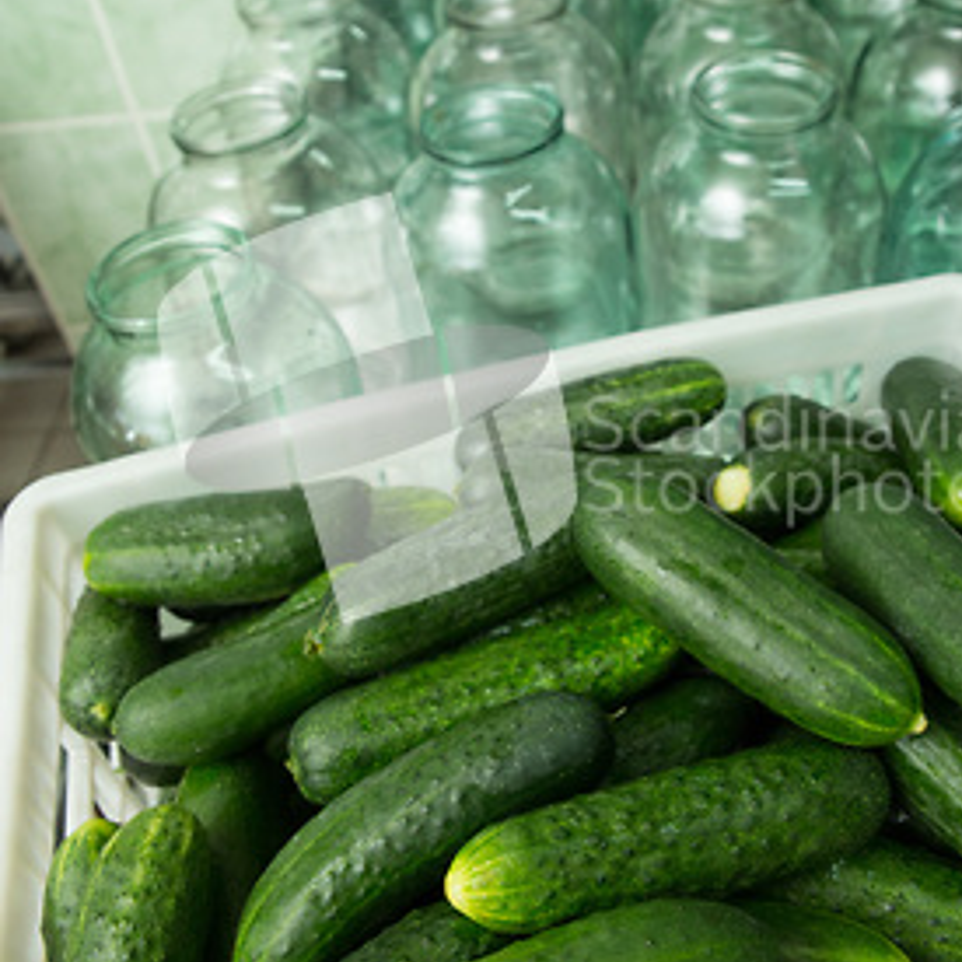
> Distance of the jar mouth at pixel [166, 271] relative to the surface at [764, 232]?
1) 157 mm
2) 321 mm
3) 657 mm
2
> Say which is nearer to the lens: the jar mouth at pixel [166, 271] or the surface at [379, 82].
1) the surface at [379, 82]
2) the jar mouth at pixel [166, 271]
2
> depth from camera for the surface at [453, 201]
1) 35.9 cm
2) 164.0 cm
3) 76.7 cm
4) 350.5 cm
3
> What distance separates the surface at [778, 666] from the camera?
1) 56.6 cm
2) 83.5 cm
1
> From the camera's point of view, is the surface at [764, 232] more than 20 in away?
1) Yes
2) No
1
